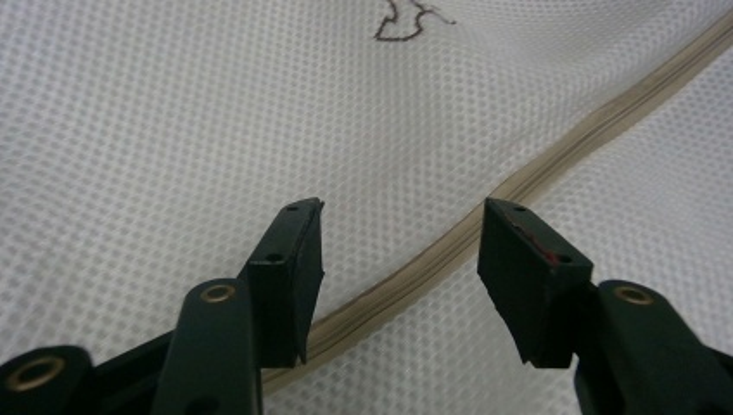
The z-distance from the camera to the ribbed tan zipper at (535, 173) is 17.1 cm.
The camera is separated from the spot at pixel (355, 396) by 13.3 cm.
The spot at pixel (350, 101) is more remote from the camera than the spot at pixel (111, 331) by 5.5 cm.
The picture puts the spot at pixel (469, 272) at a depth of 15.0 cm.
